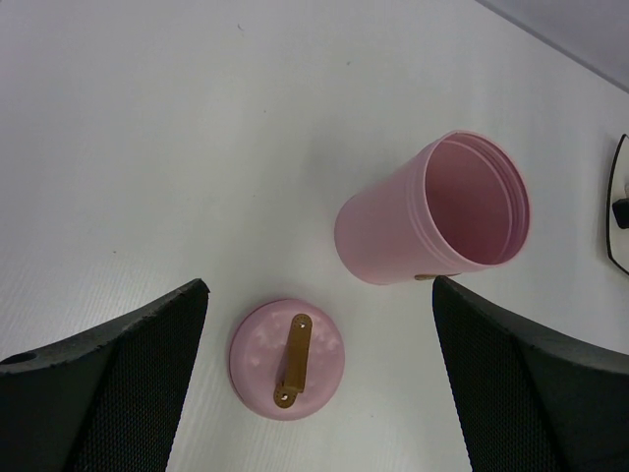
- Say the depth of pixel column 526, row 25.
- Around 0.591 metres.
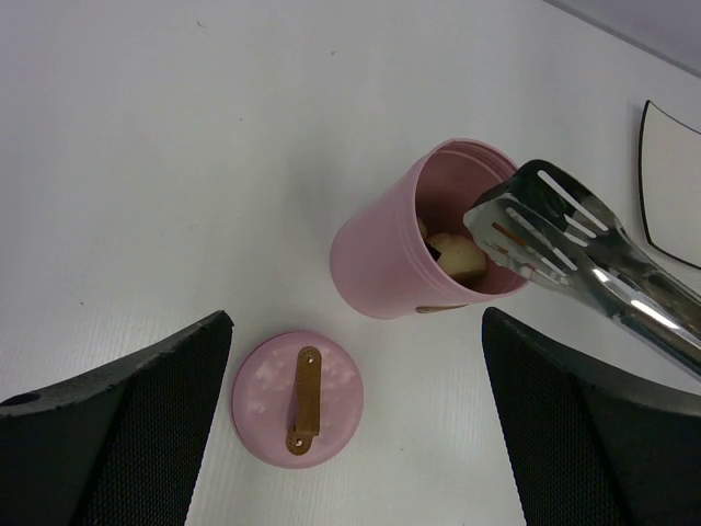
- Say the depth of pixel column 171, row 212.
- Around 0.352 metres.
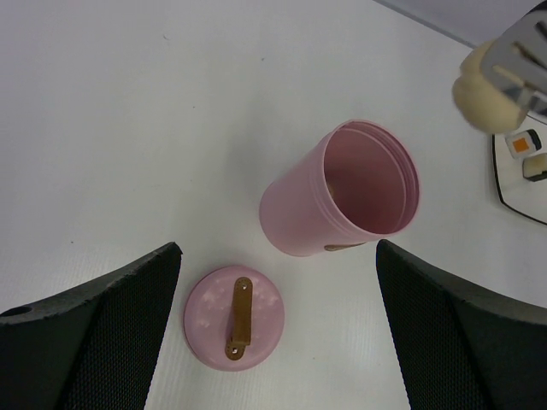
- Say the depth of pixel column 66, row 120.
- Around 0.352 metres.
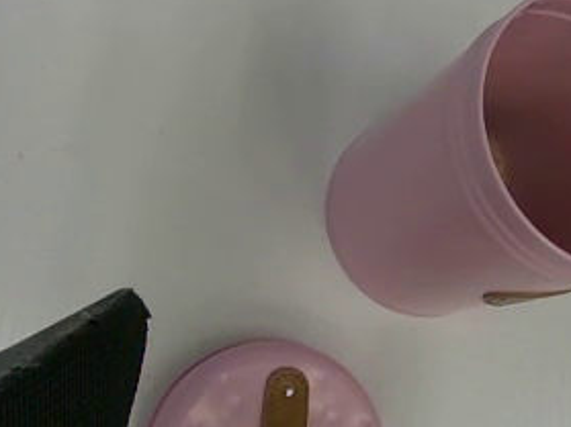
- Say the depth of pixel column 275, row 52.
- Around 0.412 metres.
